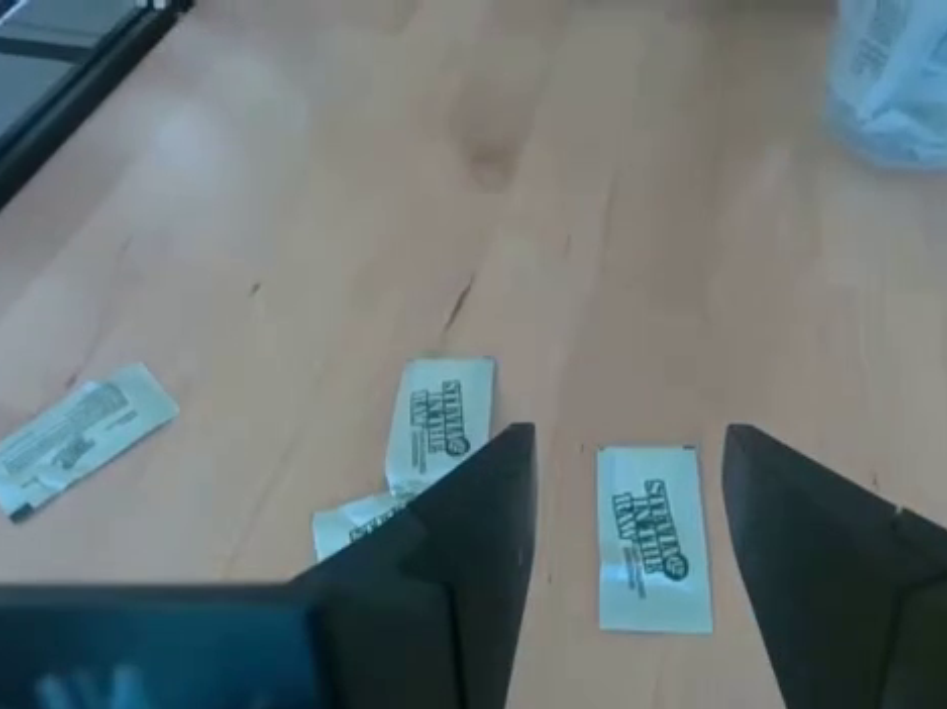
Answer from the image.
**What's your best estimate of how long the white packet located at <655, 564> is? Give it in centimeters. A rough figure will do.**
6 cm

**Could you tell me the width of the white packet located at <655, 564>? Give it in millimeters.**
34 mm

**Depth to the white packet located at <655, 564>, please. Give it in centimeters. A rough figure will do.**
21 cm

